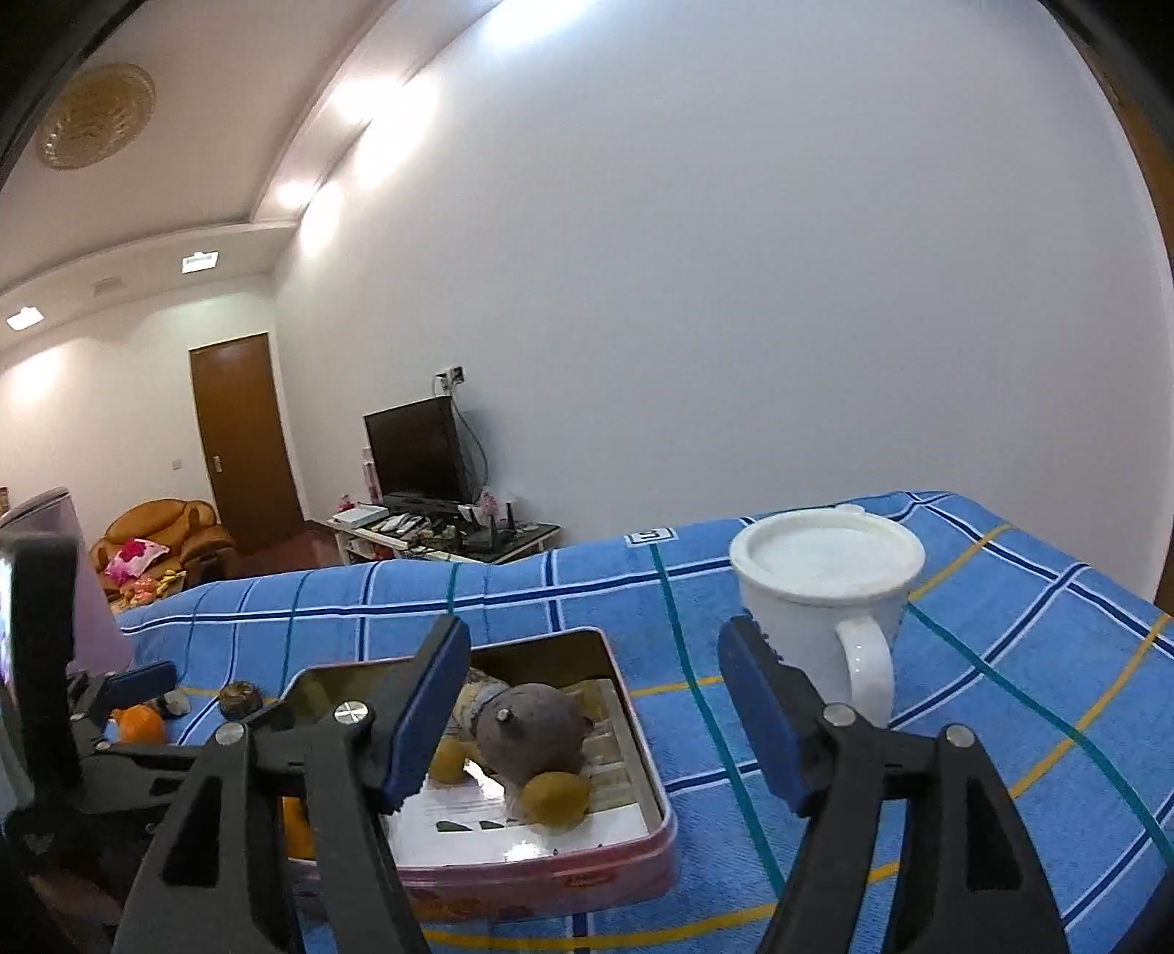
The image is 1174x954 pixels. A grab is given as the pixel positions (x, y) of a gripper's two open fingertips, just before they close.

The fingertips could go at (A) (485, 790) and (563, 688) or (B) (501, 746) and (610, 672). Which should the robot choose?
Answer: A

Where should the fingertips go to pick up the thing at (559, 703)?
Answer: [[467, 727], [593, 755]]

